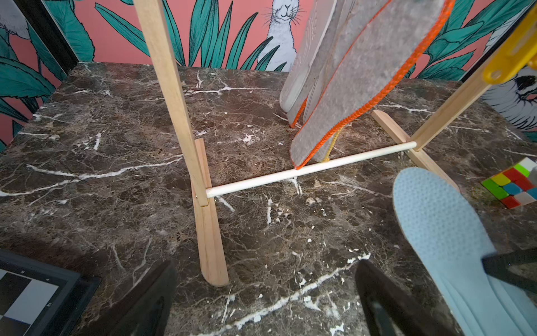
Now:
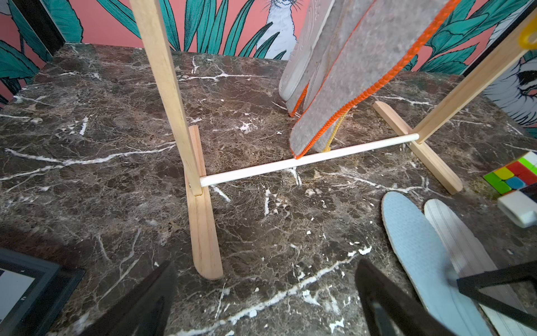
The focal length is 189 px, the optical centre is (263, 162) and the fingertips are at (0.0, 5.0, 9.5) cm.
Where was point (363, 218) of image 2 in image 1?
[362, 226]
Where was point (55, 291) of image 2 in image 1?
[75, 298]
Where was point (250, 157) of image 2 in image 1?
[253, 167]
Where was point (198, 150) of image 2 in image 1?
[203, 162]
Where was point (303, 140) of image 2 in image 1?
[303, 152]
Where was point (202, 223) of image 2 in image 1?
[209, 232]
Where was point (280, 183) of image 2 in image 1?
[282, 192]
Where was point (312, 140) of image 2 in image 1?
[311, 153]
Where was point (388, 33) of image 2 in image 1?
[376, 59]
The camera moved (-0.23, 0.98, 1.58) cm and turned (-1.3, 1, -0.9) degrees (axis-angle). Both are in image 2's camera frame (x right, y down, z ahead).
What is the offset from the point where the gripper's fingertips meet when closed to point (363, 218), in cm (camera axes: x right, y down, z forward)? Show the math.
Match in image 1: (362, 226)
Lens distortion: small
Corrected for the turn = (362, 226) rotated by (1.3, -1, 0.9) degrees = (356, 222)
Parallax in x = 356 - 363 = -7 px, too small to triangulate
Depth ≈ 28.3 cm
Right of the camera ≈ 15.0 cm
Down from the camera ≈ 7.8 cm
From the fingertips = (right, down, depth) - fingertips = (15.0, 7.8, 28.3) - (0.0, 5.0, 9.5) = (15.0, 2.8, 18.8) cm
Would closing now pinch that exact spot? no
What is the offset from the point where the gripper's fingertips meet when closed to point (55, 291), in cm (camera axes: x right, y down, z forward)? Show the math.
Match in image 1: (75, 298)
Lens distortion: small
Corrected for the turn = (75, 298) rotated by (1.3, -1, 0.9) degrees = (69, 291)
Parallax in x = 69 - 55 = 14 px
Pixels from centre = 69 - 263 = -194 px
Depth = (focal length × move right - pixels from centre × move ahead) / parallax = (189 × (-0.23) - (-194) × 1.58) / 14 = (-43.47 - (-306.52)) / 14 = 263.05 / 14 = 18.8 cm
Right of the camera ≈ -20.9 cm
Down from the camera ≈ 12.1 cm
From the fingertips = (right, down, depth) - fingertips = (-20.9, 12.1, 18.8) - (0.0, 5.0, 9.5) = (-20.9, 7.1, 9.3) cm
Would closing now pinch that exact spot? no
